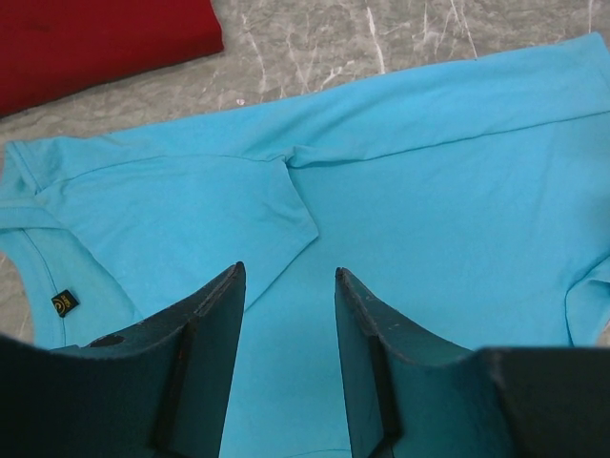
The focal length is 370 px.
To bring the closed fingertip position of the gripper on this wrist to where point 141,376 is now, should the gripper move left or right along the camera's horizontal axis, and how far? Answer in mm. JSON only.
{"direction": "left", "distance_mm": 20}

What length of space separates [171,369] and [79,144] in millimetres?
322

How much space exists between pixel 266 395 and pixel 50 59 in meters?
0.328

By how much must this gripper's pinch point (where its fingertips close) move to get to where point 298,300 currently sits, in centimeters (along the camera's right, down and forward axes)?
(0.2, 4.3, 18.0)

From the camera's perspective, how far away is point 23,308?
29.9 cm

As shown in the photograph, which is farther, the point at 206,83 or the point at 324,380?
the point at 206,83

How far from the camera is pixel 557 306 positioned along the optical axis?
0.364 m

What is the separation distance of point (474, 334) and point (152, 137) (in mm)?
347

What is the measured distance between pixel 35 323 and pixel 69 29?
24.0cm

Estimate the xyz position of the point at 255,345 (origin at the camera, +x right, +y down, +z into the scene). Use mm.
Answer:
(-41, 98, 318)

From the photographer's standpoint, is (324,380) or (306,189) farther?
(306,189)

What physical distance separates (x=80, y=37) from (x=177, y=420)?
33.9cm

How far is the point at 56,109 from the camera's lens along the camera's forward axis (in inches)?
12.86

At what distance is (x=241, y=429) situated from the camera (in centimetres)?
30.7

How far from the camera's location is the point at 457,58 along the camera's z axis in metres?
0.394

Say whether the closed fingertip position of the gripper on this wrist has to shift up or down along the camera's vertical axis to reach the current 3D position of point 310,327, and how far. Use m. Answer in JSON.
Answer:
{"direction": "down", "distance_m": 0.067}

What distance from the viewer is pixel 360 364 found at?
85 mm

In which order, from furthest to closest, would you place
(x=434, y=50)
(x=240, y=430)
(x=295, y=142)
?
(x=434, y=50)
(x=295, y=142)
(x=240, y=430)

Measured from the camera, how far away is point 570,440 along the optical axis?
0.029m

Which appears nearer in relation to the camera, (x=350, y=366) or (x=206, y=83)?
(x=350, y=366)

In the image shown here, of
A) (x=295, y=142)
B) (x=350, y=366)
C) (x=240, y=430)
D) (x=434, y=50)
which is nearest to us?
(x=350, y=366)

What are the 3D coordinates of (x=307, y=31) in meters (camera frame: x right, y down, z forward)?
(0.004, -0.201, 0.374)

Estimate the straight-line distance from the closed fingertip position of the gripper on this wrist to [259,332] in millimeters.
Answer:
187

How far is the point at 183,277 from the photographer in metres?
0.315

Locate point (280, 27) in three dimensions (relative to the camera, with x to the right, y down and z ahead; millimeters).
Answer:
(-23, -204, 370)

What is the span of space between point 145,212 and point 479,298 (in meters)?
0.316

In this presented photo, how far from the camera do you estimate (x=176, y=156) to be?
0.334 metres
